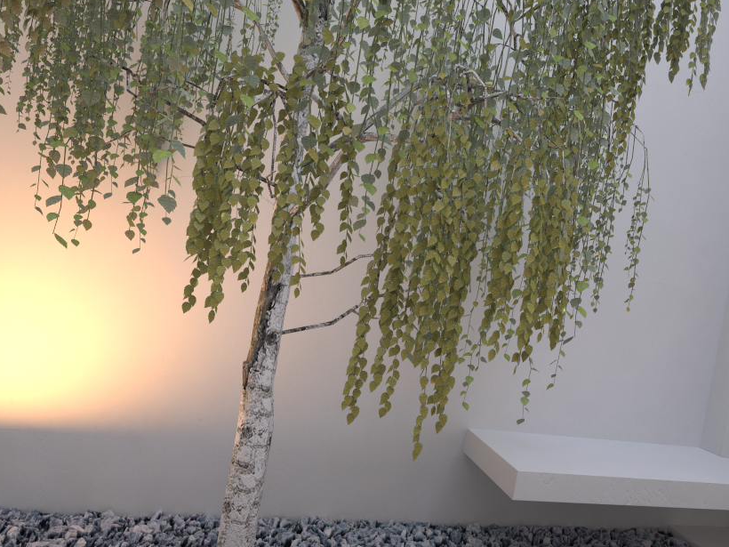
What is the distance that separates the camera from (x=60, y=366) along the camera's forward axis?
9.65 feet

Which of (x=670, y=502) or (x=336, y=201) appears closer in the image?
(x=670, y=502)

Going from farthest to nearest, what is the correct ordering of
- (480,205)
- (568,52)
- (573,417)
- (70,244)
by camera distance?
(573,417), (70,244), (568,52), (480,205)

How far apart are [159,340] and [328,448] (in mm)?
731

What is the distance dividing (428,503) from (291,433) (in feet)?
2.09

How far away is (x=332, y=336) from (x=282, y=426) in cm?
39

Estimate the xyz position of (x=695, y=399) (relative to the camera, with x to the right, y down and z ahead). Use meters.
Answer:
(1.53, 0.58, 3.25)

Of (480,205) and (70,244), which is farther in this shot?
(70,244)

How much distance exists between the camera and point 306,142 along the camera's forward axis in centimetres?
165

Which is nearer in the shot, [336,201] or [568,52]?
[568,52]

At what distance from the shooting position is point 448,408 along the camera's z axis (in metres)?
3.11

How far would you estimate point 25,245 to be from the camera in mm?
2921

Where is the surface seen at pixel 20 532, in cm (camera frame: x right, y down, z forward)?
(-107, 85, 275)

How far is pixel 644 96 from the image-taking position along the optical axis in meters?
3.18

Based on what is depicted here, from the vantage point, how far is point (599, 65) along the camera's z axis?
5.91 ft

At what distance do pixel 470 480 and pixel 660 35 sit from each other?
77.4 inches

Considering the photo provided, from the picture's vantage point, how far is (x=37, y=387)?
9.62ft

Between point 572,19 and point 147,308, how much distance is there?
70.1 inches

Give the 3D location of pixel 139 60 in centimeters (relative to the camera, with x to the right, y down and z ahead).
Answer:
(-72, -69, 282)

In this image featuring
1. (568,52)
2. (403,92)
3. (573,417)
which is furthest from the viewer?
(573,417)

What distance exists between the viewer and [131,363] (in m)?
2.96

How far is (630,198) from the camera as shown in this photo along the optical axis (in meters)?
3.18

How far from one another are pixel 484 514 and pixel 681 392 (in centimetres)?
107
